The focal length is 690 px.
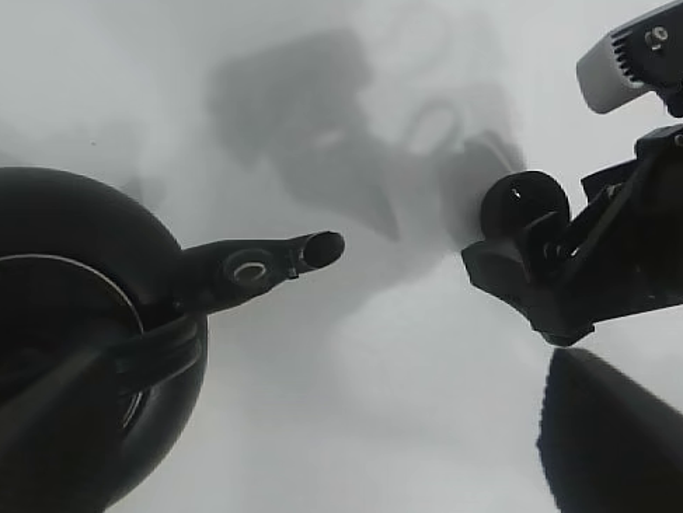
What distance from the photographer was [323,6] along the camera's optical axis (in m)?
0.368

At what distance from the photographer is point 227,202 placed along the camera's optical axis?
1.132 ft

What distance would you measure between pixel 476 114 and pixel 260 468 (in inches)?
9.10

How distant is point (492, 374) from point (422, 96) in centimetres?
16.7

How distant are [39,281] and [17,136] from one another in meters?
0.107

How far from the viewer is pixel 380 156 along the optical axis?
38.1 centimetres

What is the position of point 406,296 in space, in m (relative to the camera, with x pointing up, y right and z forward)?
(-0.022, 0.036, 0.387)

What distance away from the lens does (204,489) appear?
34.1cm

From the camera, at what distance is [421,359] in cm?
39.2

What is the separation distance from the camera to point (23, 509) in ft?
0.287

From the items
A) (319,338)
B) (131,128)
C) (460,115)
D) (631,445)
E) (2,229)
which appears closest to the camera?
(631,445)

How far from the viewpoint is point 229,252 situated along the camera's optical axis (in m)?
0.267

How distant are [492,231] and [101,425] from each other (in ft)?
1.013

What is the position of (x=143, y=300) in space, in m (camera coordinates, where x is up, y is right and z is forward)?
(-0.016, -0.070, 0.246)

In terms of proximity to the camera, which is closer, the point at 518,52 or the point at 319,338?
the point at 319,338

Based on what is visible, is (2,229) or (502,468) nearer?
(2,229)

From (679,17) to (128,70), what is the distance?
0.768 ft

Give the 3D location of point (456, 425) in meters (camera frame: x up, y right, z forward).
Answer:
(-0.096, 0.065, 0.401)

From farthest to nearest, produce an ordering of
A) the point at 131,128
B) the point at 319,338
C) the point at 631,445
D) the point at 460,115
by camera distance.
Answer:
the point at 460,115
the point at 319,338
the point at 131,128
the point at 631,445

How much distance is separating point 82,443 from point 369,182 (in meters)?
0.288

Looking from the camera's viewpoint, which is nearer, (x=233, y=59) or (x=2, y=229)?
(x=2, y=229)

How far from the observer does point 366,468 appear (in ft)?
1.242

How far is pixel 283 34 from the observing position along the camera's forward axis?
0.358 meters
